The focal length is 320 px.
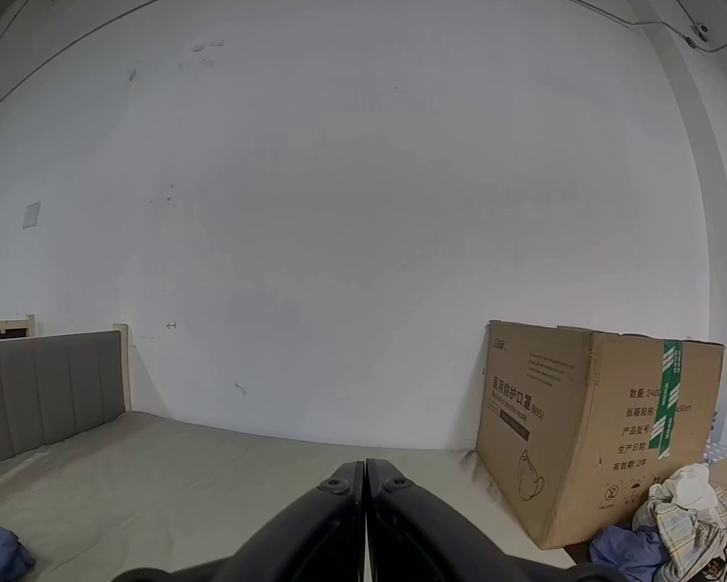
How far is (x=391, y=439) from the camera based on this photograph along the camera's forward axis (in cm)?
109.6

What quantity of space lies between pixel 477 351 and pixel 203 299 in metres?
1.08

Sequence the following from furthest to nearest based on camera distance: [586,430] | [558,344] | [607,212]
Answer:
[607,212] → [558,344] → [586,430]

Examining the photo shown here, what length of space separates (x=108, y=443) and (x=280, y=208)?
1070 mm

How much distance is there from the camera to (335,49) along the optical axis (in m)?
1.22

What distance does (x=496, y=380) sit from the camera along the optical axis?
3.173 ft

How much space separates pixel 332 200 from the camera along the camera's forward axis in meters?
1.17

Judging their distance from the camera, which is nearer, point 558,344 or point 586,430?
point 586,430

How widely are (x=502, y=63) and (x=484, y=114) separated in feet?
1.22

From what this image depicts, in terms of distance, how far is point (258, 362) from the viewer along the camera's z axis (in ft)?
3.74

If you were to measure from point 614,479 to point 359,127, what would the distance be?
1.40 m

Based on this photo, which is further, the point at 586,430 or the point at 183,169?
the point at 183,169

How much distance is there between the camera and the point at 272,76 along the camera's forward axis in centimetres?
122.2

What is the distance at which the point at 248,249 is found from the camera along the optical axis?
3.836 ft

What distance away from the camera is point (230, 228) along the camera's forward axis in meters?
1.18

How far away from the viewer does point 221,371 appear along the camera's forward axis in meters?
1.14

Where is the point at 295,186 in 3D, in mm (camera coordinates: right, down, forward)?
(-262, -408, 1176)

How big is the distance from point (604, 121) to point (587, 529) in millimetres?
1689

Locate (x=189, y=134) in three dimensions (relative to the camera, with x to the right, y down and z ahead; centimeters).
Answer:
(-79.9, -74.3, 122.1)

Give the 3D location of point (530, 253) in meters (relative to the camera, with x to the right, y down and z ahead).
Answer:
(0.642, -0.156, 1.114)

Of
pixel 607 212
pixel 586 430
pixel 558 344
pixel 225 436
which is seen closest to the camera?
pixel 586 430

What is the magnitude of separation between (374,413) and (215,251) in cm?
88.6
